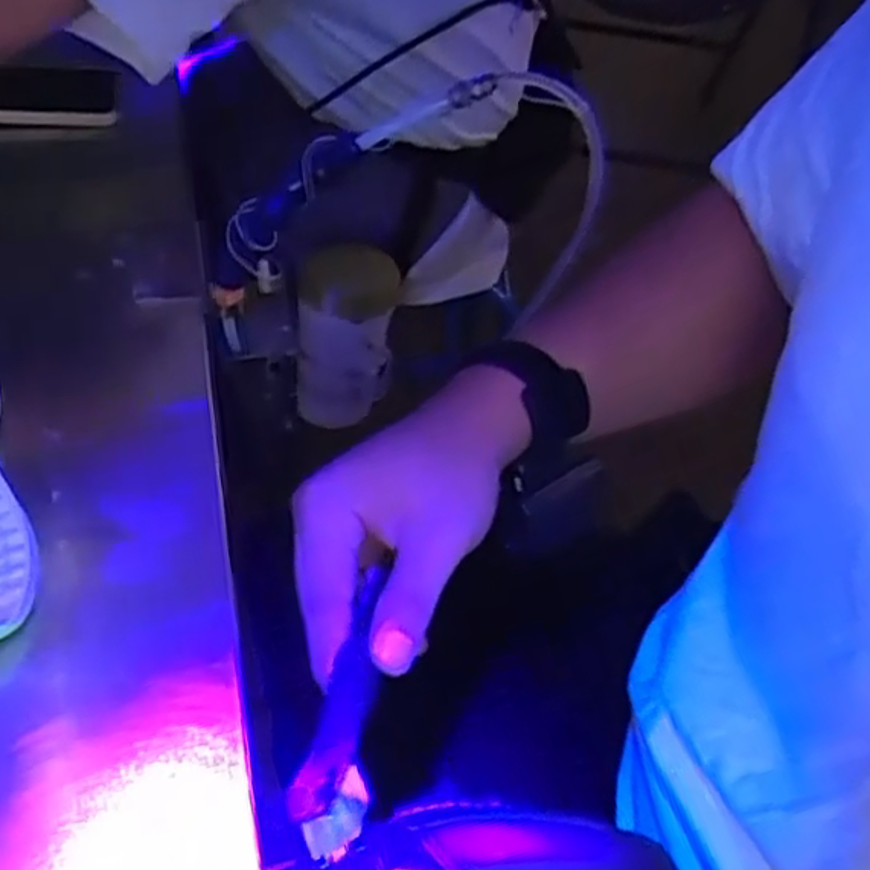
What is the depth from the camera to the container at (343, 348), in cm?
72.7
